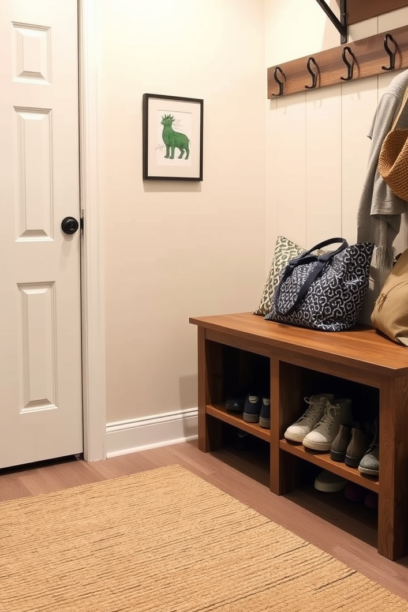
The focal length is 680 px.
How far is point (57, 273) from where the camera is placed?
9.47 feet

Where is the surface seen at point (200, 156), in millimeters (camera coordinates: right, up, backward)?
(-16, 695, -3163)

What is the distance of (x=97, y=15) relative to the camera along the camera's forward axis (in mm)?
2841

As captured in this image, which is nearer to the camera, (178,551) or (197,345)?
(178,551)

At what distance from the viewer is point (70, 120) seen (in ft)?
9.35

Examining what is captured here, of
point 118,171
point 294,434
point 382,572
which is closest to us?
point 382,572

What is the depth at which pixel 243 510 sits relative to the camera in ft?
7.91

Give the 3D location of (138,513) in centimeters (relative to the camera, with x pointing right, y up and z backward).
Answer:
(-23, -72, -242)

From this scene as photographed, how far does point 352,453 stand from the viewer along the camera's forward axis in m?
2.23

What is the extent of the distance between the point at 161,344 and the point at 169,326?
0.29 feet

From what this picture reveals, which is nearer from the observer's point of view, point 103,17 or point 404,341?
point 404,341

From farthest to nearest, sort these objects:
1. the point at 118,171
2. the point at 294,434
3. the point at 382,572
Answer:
the point at 118,171
the point at 294,434
the point at 382,572

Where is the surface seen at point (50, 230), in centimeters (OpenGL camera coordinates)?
(-63, 31, -285)

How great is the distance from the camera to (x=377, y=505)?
2.34 m

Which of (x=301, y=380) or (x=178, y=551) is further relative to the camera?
(x=301, y=380)

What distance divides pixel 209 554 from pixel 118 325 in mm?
1197

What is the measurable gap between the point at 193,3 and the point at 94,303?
144 cm

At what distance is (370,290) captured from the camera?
274 centimetres

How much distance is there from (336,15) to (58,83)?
3.98 ft

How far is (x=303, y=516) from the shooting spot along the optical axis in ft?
7.79

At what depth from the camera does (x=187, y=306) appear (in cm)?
322

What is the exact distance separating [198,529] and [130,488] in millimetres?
454

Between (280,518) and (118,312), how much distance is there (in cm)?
115
